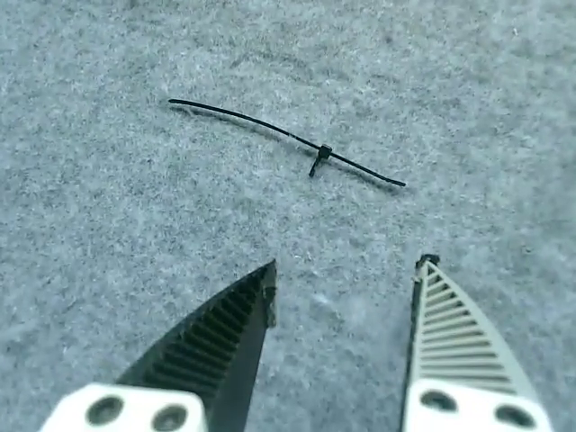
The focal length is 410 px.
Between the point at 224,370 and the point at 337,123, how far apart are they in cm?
11.4

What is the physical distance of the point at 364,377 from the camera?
147 mm

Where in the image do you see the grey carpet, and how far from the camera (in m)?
(108, 225), 0.179 m

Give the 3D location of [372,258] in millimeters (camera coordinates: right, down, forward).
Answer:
(33, 17, 156)

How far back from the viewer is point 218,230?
0.170m

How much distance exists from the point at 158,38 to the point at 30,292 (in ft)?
0.429

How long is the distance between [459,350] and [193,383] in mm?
58

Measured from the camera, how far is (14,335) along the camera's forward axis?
0.174 meters

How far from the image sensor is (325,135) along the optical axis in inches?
6.75

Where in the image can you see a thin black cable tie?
(297, 138)

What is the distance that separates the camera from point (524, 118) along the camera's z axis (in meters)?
0.159

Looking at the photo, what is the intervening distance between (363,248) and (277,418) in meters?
0.070

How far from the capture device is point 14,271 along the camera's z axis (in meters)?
0.181

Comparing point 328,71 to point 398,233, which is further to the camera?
point 328,71

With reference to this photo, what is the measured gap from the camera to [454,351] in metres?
0.090

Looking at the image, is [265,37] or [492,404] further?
[265,37]

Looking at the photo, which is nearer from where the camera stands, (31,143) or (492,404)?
(492,404)

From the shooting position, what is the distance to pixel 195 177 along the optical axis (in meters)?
0.177

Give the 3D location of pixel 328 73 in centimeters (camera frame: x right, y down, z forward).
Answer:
(1.8, -6.2, 17.8)
